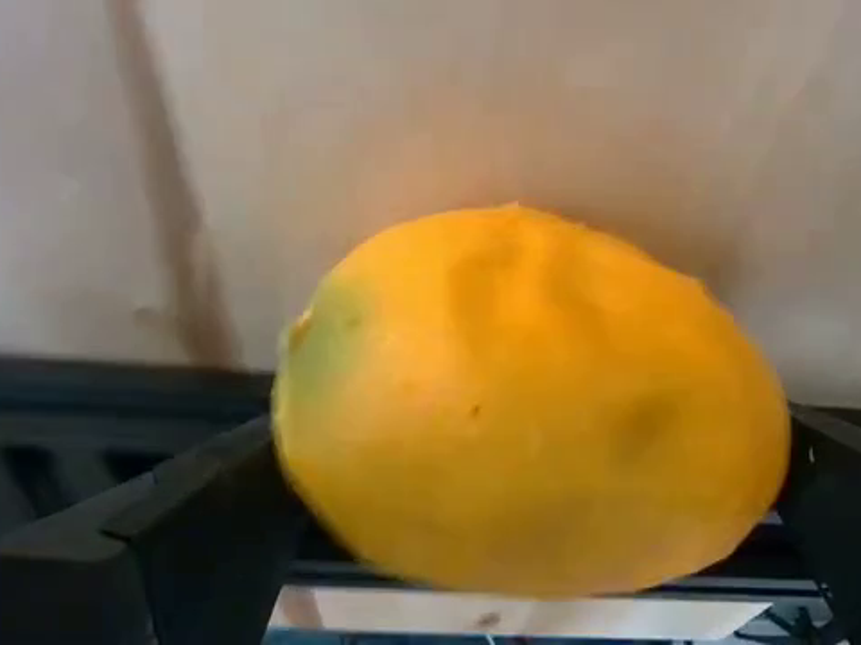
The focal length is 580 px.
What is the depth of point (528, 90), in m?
0.082
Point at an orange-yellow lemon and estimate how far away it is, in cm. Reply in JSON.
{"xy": [526, 404], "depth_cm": 7.2}
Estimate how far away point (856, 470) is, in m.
0.081
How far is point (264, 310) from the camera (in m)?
0.113
